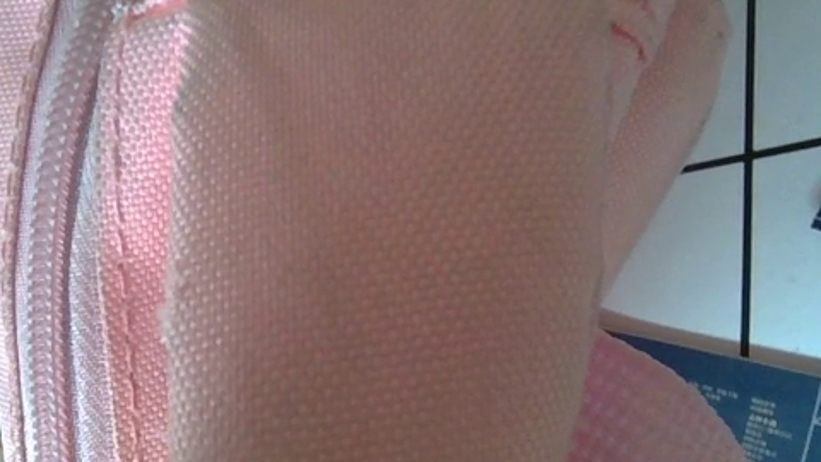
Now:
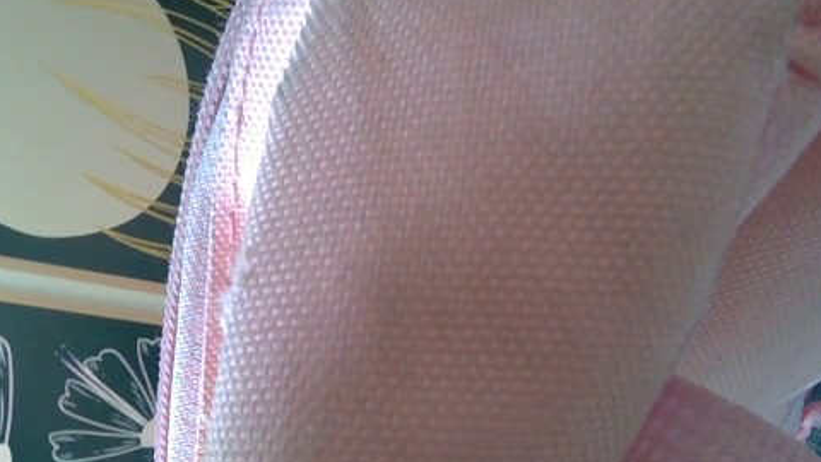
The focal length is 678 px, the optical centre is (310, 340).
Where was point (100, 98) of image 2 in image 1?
out of view
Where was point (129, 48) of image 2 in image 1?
out of view
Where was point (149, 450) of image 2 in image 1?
out of view
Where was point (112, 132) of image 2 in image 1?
out of view
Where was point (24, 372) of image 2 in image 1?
out of view
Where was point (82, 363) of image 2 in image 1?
out of view
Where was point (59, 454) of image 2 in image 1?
out of view
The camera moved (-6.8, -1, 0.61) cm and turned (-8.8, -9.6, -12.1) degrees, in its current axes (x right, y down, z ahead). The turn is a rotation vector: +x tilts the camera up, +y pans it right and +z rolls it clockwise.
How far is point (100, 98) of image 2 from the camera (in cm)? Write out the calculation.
In image 1: out of view, so can't triangulate
Depth ≈ 62.9 cm
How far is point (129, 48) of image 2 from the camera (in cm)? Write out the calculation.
In image 1: out of view, so can't triangulate
Depth ≈ 62.7 cm
